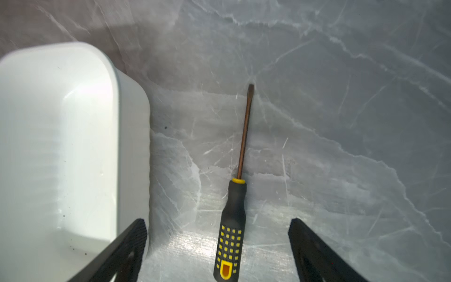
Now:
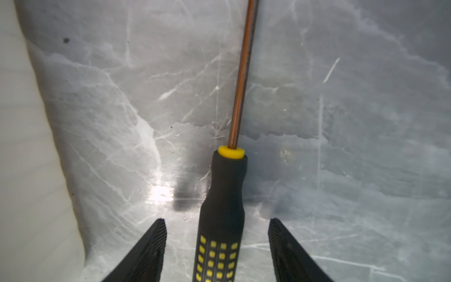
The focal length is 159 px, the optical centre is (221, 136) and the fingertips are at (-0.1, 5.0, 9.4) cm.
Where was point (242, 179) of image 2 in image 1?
[244, 195]
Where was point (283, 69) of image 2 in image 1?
[262, 141]
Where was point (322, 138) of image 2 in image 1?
[286, 176]
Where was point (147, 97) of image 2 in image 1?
[198, 152]
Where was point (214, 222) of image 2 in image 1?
[230, 216]
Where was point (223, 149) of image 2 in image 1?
[234, 179]
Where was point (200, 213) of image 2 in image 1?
[221, 218]
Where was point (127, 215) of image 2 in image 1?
[177, 221]
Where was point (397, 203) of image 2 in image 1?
[337, 218]
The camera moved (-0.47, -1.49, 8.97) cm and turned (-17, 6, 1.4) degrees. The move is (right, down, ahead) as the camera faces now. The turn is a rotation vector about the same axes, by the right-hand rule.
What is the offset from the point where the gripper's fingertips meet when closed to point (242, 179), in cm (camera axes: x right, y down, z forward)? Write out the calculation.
In image 1: (244, 195)
Lens distortion: small, but non-square pixels can throw off triangulation
Estimated depth ≈ 8.4 cm
Right of the camera ≈ 1.1 cm
Down from the camera ≈ 2.1 cm
Offset = (right, down, depth) - fingertips = (1.1, 2.1, 8.4) - (-0.1, 5.0, 9.4) = (1.2, -2.9, -1.0) cm
If I closed now, would that point be between the fingertips? no
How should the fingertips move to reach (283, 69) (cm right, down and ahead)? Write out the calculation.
In image 1: (262, 141)
Lens distortion: small
Without the rotation = (262, 141) rotated by (17, -6, -1.4) degrees = (245, 92)
Shift in x = 245 - 283 = -38 px
Pixels from centre = 245 - 221 = 24 px
Depth = (focal length * move right - pixels from centre * move ahead) / shift = (159 * (-0.47) - 24 * 8.97) / (-38) = (-74.73 - 215.28) / (-38) = -290.01 / (-38) = 7.6 cm
Right of the camera ≈ 3.0 cm
Down from the camera ≈ -3.0 cm
Offset = (right, down, depth) - fingertips = (3.0, -3.0, 7.6) - (-0.1, 5.0, 9.4) = (3.1, -8.0, -1.8) cm
If I closed now, would that point be between the fingertips? no
